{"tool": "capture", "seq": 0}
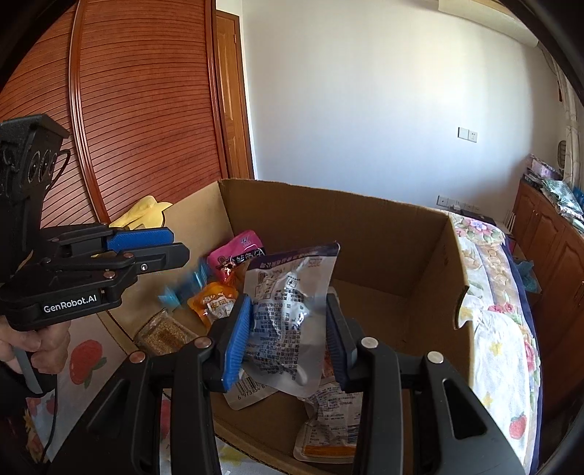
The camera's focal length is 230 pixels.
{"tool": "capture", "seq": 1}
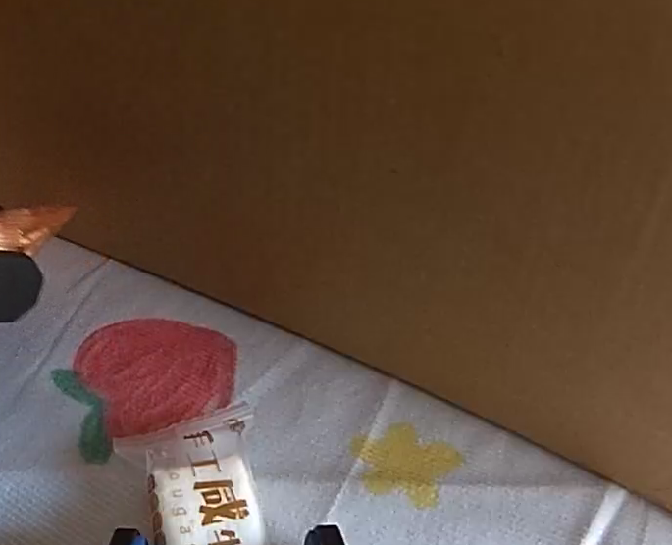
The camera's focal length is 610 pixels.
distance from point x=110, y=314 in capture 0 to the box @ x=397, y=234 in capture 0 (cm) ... 29
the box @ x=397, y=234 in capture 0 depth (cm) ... 20
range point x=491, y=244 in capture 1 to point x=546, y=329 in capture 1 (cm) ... 2
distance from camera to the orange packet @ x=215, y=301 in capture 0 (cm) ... 23
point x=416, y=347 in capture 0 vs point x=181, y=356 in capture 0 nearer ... point x=181, y=356 in capture 0
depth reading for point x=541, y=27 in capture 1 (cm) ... 9
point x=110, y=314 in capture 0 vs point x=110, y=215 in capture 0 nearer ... point x=110, y=314 in capture 0
